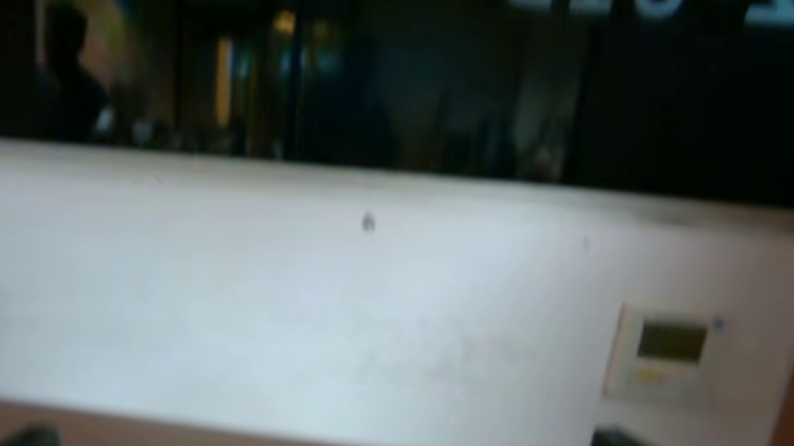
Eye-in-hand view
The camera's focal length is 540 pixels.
The wall controller at column 669, row 344 is roughly 13 cm across.
Looking through the camera, the wall controller at column 669, row 344 is about 69 cm away.
